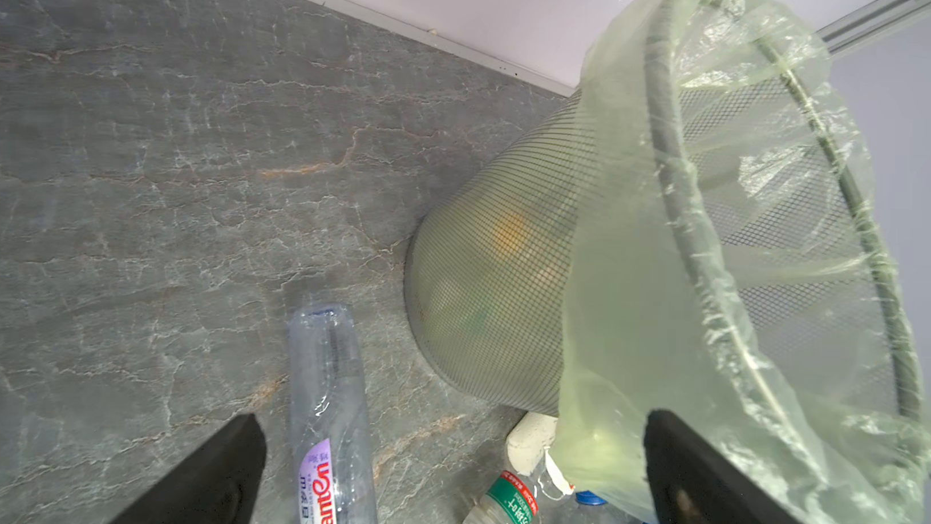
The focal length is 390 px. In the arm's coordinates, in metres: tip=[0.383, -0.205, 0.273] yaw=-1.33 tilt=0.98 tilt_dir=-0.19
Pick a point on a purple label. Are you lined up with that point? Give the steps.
Purple label: pixel (315, 472)
Going straight down, the gripper lands at: (264, 406)
Error right in the image ≈ 0.030 m
Error up in the image ≈ -0.037 m
Image right, in the arm's axes = (cos(yaw), sin(yaw)) = (cos(-1.33), sin(-1.33)) = (0.238, -0.971)
Image up, in the arm's axes = (-sin(yaw), cos(yaw)) = (0.971, 0.238)
Move = error right · image right + error up · image up = 0.030 · (0.238, -0.971) + (-0.037) · (0.971, 0.238) = (-0.029, -0.038) m
New position = tip + move = (0.383, -0.205) + (-0.029, -0.038) = (0.354, -0.243) m
Distance to move = √((-0.029)² + (-0.038)²) = 0.048 m
Lined up (within 0.02 m)? 0.048 ≥ 0.02, so no
